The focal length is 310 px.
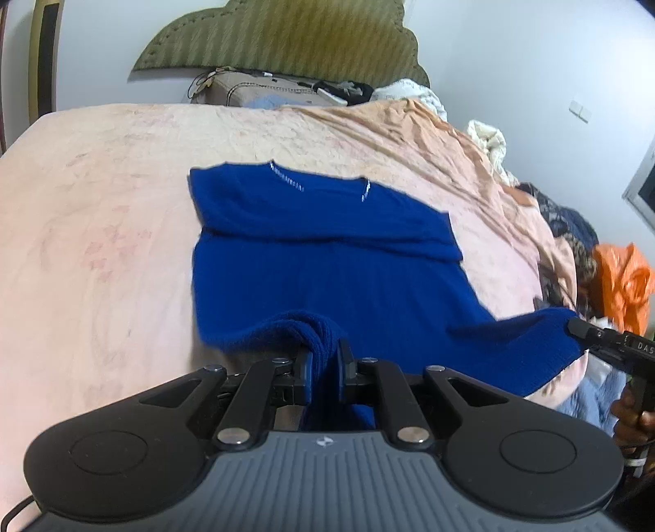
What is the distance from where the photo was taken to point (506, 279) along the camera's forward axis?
0.513m

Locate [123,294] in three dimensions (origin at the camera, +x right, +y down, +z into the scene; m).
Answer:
(-0.198, 0.026, 0.254)

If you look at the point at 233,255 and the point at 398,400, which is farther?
the point at 233,255

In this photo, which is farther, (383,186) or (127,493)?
(383,186)

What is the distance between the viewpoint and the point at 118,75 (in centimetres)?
95.2

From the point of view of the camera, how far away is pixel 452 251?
19.31 inches

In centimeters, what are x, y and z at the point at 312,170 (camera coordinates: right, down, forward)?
(-1.9, -18.8, 56.1)

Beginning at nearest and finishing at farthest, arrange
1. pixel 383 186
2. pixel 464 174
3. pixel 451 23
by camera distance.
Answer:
pixel 383 186
pixel 464 174
pixel 451 23

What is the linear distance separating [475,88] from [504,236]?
191.5 centimetres

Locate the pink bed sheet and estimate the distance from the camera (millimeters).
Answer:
(94, 228), 293 millimeters

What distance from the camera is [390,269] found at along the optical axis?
0.409 metres

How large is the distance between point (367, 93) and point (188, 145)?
1.029 metres

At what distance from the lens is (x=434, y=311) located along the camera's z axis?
0.372 m

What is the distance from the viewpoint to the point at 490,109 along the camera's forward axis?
5.786 ft

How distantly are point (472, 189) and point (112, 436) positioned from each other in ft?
2.812

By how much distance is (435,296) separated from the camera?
39.5cm

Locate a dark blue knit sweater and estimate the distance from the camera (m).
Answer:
(327, 262), 0.379 m

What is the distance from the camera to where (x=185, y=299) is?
27.9 centimetres

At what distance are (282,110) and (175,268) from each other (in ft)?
2.275

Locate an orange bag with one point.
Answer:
(626, 282)

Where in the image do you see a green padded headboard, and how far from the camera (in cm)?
(278, 44), 127.0 cm
